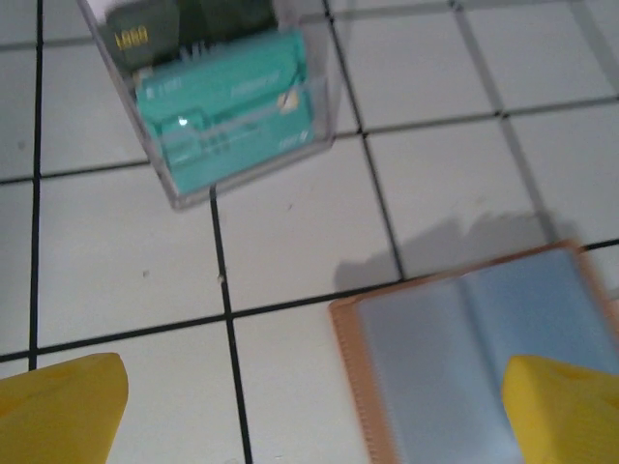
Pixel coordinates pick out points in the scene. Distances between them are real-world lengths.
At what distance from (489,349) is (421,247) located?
0.066m

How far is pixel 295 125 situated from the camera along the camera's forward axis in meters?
0.221

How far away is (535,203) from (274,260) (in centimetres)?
16.8

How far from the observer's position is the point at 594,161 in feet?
0.832

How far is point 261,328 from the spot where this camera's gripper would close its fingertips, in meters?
0.115

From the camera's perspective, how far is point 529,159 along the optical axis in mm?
250

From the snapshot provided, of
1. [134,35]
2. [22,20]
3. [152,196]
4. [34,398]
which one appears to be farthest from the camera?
[22,20]

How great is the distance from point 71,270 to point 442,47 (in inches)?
11.16

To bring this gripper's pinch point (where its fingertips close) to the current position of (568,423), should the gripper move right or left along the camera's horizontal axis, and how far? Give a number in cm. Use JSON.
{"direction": "right", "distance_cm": 4.8}

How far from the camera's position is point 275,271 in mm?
215

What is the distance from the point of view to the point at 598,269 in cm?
22.9

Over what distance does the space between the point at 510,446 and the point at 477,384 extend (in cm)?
3.2

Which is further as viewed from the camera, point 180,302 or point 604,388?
point 180,302

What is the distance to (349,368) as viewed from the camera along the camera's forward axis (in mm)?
198

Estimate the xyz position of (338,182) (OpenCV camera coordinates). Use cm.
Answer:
(1.9, -3.2, 23.5)

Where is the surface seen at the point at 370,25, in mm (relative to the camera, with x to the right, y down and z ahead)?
(46, -153, 278)

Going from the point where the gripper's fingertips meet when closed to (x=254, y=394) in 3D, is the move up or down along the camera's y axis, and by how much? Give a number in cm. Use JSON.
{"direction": "down", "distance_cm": 4.8}

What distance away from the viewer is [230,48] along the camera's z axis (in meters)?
0.196

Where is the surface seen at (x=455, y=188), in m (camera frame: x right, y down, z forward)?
(0.093, -0.028, 0.240)

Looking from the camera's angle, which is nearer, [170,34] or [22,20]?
[170,34]

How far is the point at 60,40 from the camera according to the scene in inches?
10.04

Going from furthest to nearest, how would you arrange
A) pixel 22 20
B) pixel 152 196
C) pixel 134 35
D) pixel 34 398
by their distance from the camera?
pixel 22 20 > pixel 152 196 > pixel 134 35 > pixel 34 398

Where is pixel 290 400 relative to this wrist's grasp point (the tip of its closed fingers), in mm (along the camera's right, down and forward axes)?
(-10, 51, 100)

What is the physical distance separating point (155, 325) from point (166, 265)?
3.3 centimetres

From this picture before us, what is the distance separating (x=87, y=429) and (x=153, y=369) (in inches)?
4.82

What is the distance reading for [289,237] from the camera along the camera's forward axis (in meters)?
0.222

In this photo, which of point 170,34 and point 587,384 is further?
point 170,34
